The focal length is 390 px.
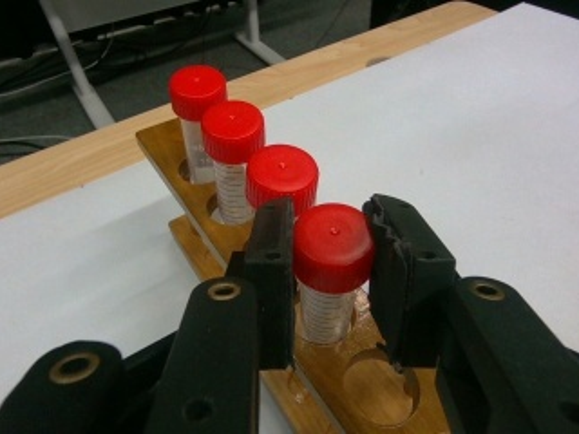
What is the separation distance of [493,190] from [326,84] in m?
0.223

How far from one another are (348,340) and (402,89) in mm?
325

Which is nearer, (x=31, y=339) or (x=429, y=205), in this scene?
(x=31, y=339)

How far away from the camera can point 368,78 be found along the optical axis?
1.321 ft

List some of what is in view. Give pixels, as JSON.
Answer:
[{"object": "rack", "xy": [185, 152]}]

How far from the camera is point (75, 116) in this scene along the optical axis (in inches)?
57.44

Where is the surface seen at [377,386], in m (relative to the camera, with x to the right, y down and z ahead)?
(0.026, 0.051, 0.117)

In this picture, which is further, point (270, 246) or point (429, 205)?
point (429, 205)

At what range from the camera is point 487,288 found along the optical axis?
71 millimetres

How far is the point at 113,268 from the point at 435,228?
0.214 metres

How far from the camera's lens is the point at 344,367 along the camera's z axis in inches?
4.67

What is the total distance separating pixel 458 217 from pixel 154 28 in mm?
2066

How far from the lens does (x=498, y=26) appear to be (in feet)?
1.589

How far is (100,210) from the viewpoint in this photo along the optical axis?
0.284 metres

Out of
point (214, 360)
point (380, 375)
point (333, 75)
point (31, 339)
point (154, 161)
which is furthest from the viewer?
point (333, 75)

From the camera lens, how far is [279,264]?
0.072 metres

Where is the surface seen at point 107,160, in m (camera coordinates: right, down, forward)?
(-0.162, -0.051, 0.353)

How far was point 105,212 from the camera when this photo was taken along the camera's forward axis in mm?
283
